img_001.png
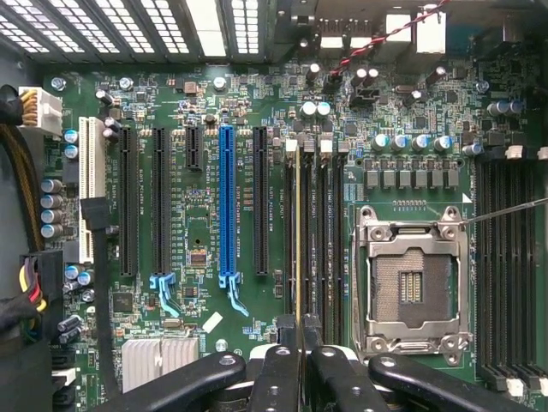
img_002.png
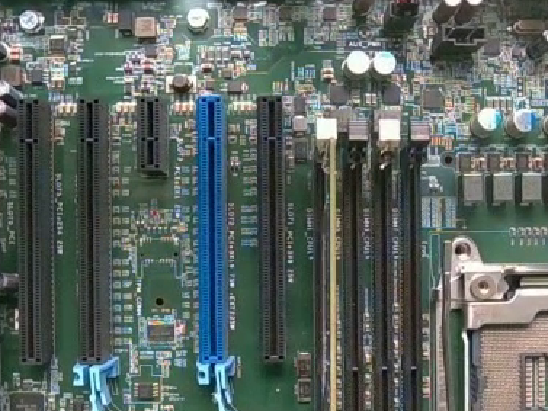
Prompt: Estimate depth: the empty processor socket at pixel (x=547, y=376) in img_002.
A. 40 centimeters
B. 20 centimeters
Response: B

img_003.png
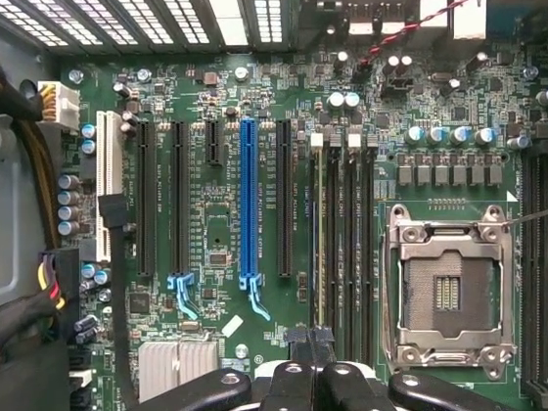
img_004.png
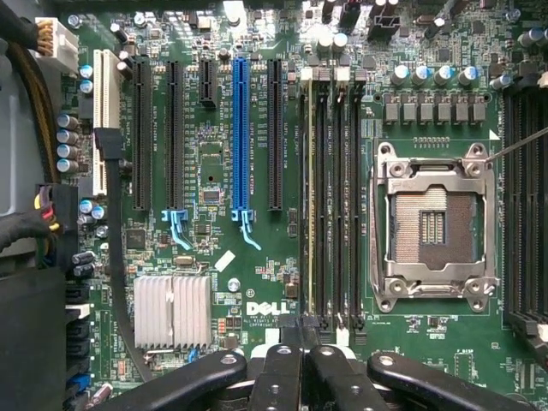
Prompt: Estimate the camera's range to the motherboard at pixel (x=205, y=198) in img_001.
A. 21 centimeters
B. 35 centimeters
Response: A

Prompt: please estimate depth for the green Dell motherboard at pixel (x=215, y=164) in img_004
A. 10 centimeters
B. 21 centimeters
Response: B

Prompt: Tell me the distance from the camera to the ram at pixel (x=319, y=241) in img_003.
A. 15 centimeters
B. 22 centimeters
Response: B

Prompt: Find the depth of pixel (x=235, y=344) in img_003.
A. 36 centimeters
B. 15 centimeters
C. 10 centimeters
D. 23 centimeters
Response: D

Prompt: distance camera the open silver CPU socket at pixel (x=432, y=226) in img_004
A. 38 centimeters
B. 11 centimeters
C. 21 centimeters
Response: C

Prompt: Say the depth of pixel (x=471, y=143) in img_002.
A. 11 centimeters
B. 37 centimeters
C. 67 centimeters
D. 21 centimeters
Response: D

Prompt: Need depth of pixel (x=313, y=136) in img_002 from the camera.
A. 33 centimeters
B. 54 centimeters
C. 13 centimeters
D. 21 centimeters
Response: D

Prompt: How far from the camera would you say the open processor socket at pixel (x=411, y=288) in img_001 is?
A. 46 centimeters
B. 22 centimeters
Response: B

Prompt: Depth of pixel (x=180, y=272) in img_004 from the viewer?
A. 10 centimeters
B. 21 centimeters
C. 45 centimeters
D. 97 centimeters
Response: B

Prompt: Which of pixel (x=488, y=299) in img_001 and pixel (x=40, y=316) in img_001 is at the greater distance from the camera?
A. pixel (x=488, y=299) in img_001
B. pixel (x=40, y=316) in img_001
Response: A

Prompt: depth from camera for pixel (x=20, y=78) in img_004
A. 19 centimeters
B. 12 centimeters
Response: A

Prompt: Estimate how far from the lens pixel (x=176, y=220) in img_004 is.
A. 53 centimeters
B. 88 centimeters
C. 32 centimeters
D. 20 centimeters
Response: D

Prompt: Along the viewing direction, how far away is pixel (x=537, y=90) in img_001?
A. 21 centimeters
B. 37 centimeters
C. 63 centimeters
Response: A

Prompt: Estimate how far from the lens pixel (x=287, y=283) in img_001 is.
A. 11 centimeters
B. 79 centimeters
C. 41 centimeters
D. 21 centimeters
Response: D

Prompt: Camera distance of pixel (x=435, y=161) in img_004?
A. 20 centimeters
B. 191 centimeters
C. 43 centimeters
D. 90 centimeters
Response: A

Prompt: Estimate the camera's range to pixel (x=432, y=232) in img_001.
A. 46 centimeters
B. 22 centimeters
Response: B

